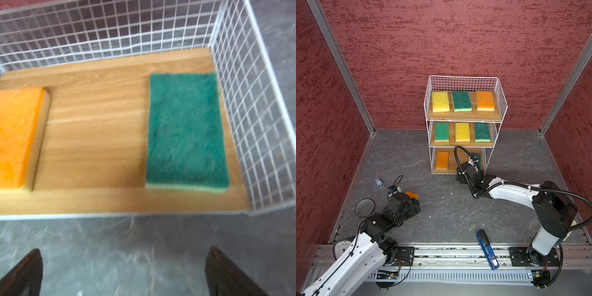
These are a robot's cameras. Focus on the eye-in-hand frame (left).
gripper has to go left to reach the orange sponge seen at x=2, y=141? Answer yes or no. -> Yes.
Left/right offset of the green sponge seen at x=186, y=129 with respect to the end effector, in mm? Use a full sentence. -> The left-right offset of the green sponge seen at x=186, y=129 with respect to the end effector is 62 mm right.
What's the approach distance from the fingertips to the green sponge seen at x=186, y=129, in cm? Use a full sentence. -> The forward distance from the fingertips along the approach axis to the green sponge seen at x=186, y=129 is 10.5 cm.
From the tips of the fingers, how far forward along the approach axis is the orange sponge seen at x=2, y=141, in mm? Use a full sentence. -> Along the tool axis, the orange sponge seen at x=2, y=141 sits beyond the tool tip by 125 mm.
